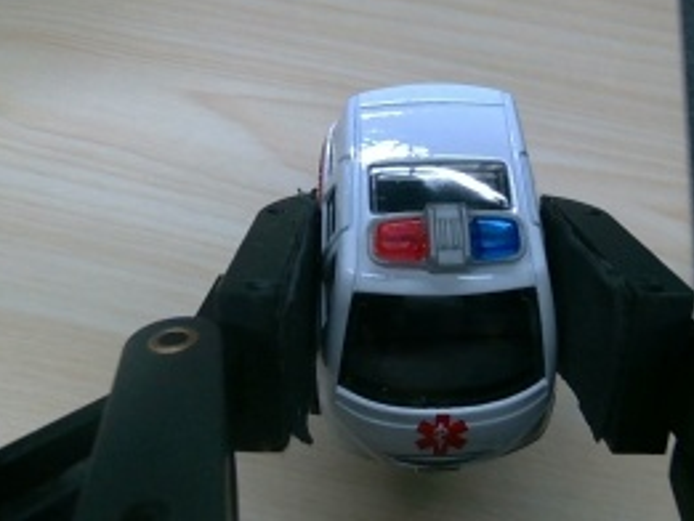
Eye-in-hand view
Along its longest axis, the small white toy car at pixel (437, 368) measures 6 centimetres.
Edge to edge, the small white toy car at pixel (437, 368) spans 3 centimetres.
